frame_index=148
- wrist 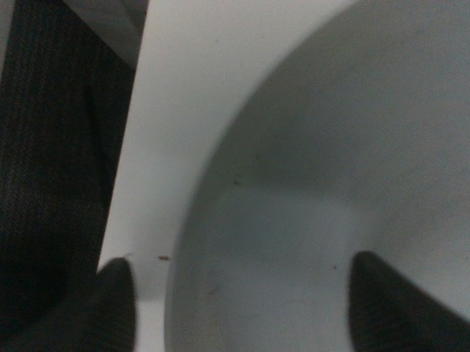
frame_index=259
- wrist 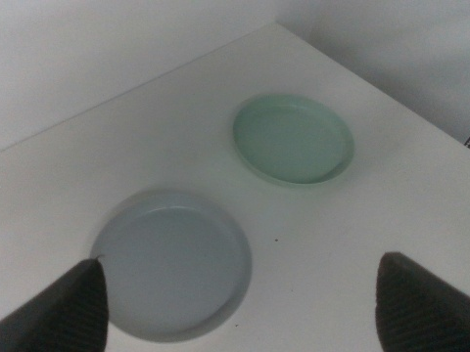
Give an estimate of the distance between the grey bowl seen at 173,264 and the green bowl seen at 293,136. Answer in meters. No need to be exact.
0.29 meters
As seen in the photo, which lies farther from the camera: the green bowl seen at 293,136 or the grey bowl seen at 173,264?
the green bowl
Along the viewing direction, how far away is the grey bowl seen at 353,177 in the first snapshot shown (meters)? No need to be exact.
0.14 meters
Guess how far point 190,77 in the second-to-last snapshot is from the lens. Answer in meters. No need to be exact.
0.14 meters
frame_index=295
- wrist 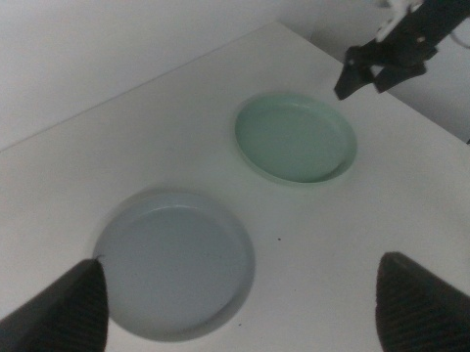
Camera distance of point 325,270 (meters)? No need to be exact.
0.55 meters
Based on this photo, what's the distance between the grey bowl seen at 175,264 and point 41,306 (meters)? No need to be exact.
0.44 meters
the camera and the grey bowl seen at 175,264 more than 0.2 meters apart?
yes
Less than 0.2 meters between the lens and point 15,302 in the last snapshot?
no
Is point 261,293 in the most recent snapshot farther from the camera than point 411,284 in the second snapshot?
yes
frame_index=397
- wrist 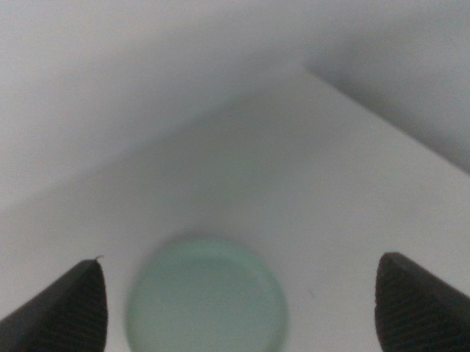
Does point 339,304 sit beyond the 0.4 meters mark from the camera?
yes
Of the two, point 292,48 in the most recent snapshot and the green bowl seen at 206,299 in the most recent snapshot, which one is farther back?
point 292,48 in the most recent snapshot
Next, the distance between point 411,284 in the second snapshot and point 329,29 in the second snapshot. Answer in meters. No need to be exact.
0.97 meters
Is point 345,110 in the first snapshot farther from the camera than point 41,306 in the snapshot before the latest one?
yes
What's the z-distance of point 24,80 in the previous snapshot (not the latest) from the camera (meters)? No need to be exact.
0.57 meters
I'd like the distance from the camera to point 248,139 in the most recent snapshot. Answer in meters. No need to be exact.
0.77 meters
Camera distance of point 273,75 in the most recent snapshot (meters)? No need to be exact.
0.85 meters
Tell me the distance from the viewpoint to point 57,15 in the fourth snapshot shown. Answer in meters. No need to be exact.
0.50 meters
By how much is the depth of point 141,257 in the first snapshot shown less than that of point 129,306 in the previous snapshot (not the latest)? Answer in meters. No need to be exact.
0.35 meters
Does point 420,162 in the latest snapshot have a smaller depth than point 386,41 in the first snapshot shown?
no
